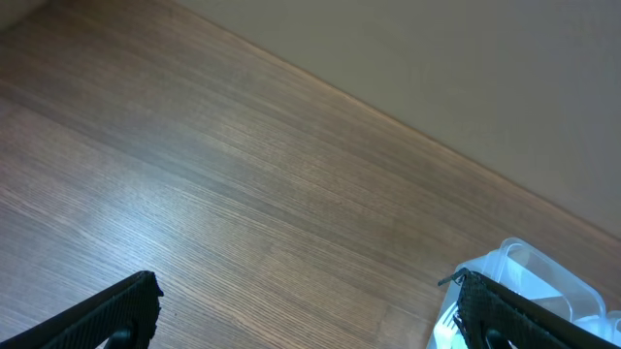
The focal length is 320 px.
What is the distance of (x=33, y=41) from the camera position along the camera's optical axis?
17.38 inches

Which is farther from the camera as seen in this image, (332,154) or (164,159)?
(332,154)

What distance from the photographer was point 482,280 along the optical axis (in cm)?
8.4

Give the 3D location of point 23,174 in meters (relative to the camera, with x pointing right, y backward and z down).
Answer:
(-0.336, -0.364, -0.001)

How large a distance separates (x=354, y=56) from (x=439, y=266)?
0.32 metres

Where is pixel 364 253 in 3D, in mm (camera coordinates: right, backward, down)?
(71, -417, 103)

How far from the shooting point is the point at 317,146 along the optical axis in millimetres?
472

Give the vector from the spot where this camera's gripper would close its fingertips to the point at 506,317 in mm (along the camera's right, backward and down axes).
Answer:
(47, 22, 0)

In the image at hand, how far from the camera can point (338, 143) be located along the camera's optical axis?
18.97 inches

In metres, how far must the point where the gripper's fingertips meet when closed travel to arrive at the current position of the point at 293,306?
0.30

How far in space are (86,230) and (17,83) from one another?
0.759 feet

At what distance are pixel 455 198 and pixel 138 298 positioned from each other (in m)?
0.49

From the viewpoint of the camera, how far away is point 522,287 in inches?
16.06

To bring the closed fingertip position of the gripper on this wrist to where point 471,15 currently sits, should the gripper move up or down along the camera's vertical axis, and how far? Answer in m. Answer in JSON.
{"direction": "up", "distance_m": 0.213}

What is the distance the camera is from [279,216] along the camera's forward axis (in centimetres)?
41.2

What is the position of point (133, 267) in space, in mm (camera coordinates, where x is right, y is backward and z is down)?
(-198, -349, 102)

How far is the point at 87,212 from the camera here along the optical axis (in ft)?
1.19

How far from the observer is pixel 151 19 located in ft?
1.66

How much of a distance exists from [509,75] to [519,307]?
40.2 centimetres

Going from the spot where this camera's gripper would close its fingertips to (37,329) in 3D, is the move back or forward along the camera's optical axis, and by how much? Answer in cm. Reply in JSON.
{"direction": "back", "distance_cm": 3.4}

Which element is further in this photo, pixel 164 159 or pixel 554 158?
pixel 554 158

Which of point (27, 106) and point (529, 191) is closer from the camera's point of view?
point (27, 106)

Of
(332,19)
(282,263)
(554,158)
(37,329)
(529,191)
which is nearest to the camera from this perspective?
(37,329)

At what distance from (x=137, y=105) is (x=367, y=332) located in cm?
42.5

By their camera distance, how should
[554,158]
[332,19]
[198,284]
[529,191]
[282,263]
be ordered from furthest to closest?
1. [529,191]
2. [554,158]
3. [332,19]
4. [282,263]
5. [198,284]

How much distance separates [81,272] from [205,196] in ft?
0.50

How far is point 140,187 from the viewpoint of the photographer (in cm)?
38.8
